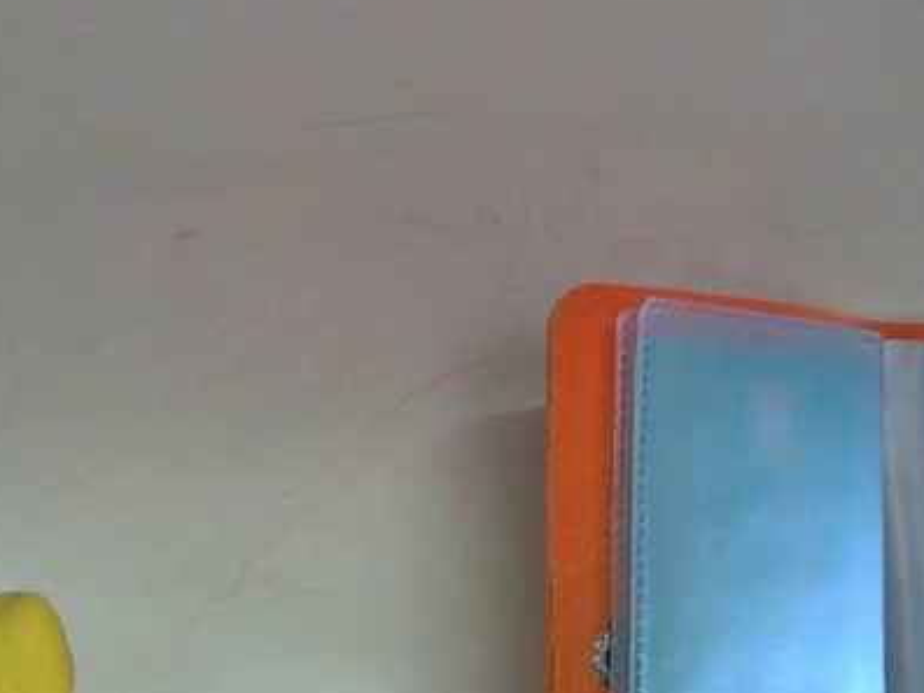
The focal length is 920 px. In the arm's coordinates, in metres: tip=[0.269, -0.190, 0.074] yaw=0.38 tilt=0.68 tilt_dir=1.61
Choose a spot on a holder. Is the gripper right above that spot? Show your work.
Holder: at (577, 509)
Where the gripper would land: (427, 578)
Error right in the image ~ 0.016 m
Error up in the image ~ 0.012 m
Image right, in the arm's axes = (cos(yaw), sin(yaw)) = (cos(0.38), sin(0.38)) = (0.929, 0.371)
Image up, in the arm's axes = (-sin(yaw), cos(yaw)) = (-0.371, 0.929)
Move = error right * image right + error up * image up = 0.016 * (0.929, 0.371) + 0.012 * (-0.371, 0.929) = (0.010, 0.017) m
Target = tip + move = (0.269, -0.190) + (0.010, 0.017) = (0.279, -0.173) m
Length of the move = sqrt(0.010**2 + 0.017**2) = 0.01972 m
Lined up (within 0.02 m)? 0.01972 < 0.02, so yes
